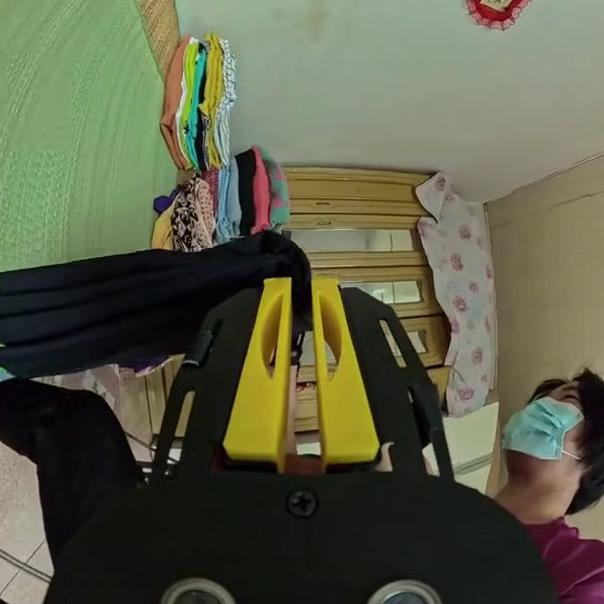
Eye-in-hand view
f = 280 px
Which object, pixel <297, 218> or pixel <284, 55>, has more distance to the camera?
Pixel <297, 218>
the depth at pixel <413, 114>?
1.42 m
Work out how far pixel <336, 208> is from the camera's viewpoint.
2.05 m
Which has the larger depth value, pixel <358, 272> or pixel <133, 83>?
Pixel <358, 272>
